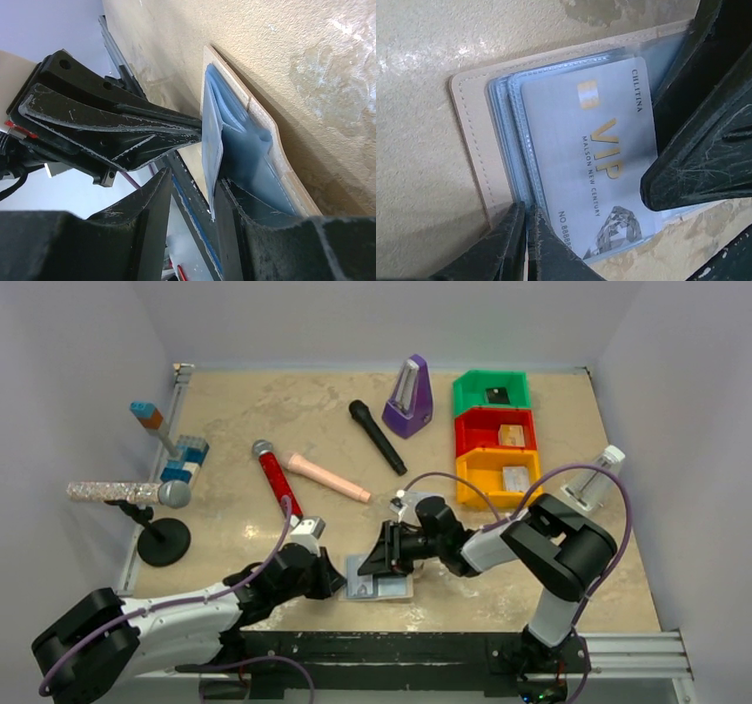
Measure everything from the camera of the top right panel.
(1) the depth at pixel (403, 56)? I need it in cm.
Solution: Around 12.1 centimetres.
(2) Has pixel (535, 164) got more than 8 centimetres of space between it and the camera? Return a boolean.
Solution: true
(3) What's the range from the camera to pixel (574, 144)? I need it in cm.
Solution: That's 14.6 centimetres.
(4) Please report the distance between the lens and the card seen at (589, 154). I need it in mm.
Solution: Approximately 149 millimetres.
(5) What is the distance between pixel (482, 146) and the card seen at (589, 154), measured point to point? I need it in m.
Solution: Straight line: 0.045 metres.
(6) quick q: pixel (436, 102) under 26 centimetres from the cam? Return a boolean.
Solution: true
